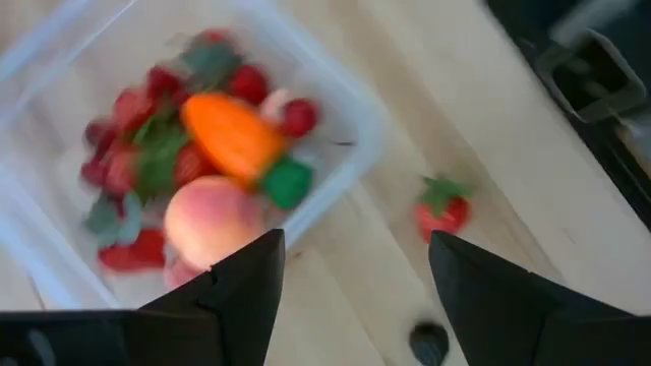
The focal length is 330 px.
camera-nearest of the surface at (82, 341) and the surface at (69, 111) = surface at (82, 341)
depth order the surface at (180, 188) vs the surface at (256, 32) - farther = surface at (256, 32)
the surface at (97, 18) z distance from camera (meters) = 0.249
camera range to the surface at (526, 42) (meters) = 0.227
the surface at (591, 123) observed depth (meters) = 0.214
